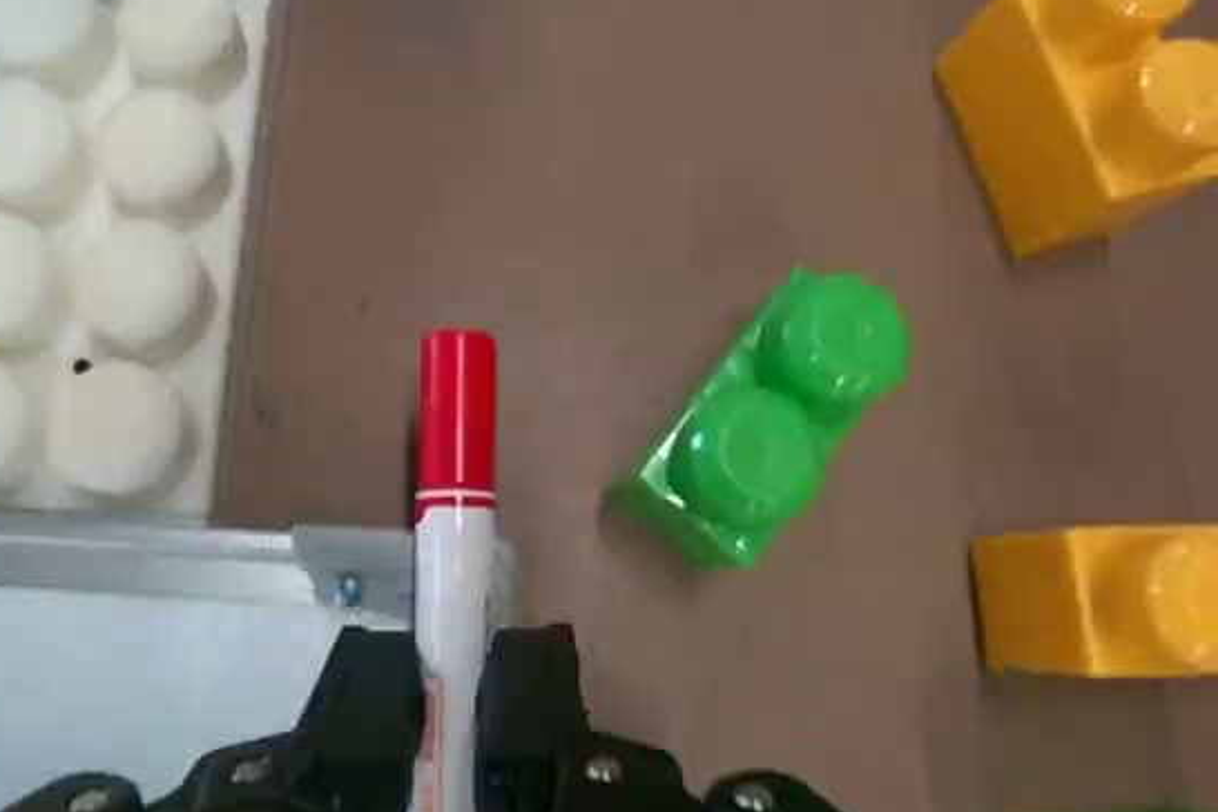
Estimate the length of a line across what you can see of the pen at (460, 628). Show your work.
Physical span ≈ 1.2 cm
Edge pixels: (413, 628), (489, 629)
Apparent span = √((489 - 413)² + (629 - 628)²) = 76 px
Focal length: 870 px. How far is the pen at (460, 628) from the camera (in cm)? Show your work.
Depth = focal length × physical span / apparent span = 870 × 1.2 / 76 = 13.7 cm
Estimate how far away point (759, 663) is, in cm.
21.0
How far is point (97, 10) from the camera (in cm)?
19.5
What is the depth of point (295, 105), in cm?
23.2
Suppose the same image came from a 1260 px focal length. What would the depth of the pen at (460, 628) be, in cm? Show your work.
Depth = focal length × physical span / apparent span = 1260 × 1.2 / 76 = 19.9 cm
